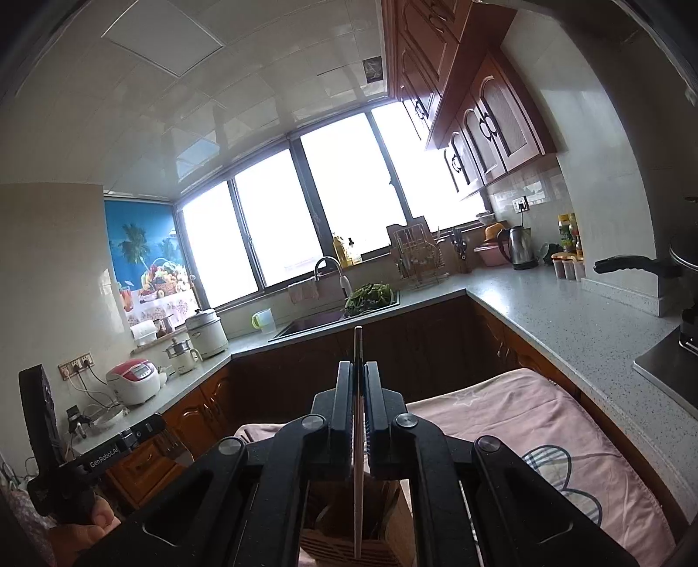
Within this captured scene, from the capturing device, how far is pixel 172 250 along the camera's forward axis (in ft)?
6.70

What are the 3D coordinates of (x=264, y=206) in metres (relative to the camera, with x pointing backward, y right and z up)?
(-2.119, -0.776, 0.801)

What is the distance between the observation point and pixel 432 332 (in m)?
1.32

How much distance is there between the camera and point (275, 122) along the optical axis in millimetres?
1667

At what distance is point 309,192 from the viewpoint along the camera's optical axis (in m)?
2.02

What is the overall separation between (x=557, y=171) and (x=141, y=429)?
4.797 ft

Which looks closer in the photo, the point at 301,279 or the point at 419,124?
the point at 419,124

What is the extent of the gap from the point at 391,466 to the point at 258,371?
1.62m

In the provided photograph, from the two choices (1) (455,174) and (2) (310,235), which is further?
(2) (310,235)

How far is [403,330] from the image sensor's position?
1.34 metres

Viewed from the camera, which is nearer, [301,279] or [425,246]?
[425,246]

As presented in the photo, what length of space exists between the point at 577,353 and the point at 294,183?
217.9 centimetres

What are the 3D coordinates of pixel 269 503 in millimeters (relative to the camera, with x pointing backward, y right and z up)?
(-45, -19, -46)

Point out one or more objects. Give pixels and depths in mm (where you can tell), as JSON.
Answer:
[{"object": "thin metal utensil", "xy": [358, 480]}, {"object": "wooden utensil holder", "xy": [393, 528], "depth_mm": 187}]

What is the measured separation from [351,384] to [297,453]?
1.71 inches

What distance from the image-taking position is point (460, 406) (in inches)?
20.14

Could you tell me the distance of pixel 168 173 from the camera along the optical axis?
64.56 inches

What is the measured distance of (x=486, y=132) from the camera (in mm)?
880
